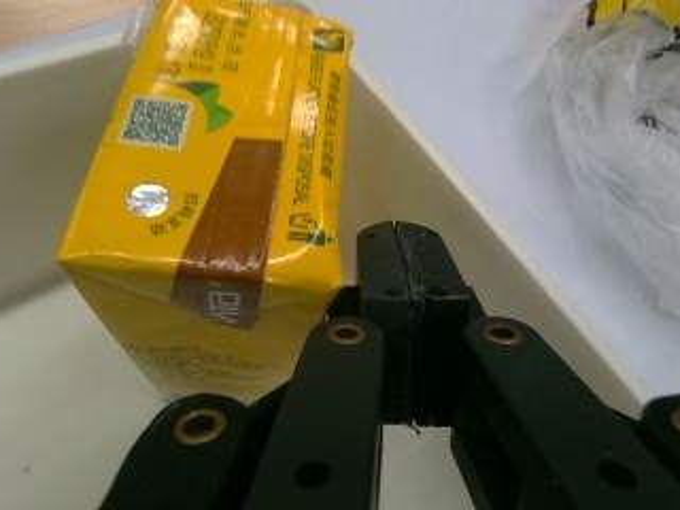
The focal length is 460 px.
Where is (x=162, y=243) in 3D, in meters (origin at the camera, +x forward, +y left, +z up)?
(0.069, 0.026, 0.002)

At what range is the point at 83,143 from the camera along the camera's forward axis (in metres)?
0.14

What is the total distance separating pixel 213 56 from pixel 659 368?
22.4 centimetres

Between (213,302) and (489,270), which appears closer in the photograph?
(213,302)

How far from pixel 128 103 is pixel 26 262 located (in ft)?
0.36

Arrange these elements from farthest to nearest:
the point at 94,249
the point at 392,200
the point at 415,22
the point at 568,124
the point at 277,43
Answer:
1. the point at 415,22
2. the point at 568,124
3. the point at 392,200
4. the point at 277,43
5. the point at 94,249

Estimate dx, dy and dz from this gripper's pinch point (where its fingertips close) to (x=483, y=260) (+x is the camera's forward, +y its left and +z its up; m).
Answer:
(0.012, -0.027, 0.001)

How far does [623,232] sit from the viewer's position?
20.4cm

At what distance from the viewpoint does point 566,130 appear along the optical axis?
22.4cm

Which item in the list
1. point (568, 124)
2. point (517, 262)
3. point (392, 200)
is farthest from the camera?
point (568, 124)

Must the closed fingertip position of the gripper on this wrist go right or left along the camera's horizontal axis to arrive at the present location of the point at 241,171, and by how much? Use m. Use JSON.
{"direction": "left", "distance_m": 0.028}

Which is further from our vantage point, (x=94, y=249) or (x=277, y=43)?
(x=277, y=43)

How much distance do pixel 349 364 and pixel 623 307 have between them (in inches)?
7.86

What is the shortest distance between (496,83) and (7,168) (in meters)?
0.24

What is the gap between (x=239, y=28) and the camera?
8.9cm

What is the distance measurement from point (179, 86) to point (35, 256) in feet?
0.36

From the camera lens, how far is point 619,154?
215 millimetres

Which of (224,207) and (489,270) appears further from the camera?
(489,270)

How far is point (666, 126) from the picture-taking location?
260 mm

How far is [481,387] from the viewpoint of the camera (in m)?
0.07

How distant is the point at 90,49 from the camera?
11.8cm

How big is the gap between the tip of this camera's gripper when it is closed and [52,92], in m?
0.10

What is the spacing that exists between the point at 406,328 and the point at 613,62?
0.22 m

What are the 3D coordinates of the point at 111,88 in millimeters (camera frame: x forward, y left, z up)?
(128, 63, 46)

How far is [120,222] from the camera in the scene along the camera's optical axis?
69mm

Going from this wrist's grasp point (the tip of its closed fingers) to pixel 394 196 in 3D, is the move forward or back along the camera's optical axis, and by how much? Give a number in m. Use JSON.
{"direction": "forward", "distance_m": 0.032}

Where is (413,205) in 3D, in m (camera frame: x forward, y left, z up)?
(0.138, -0.022, 0.015)
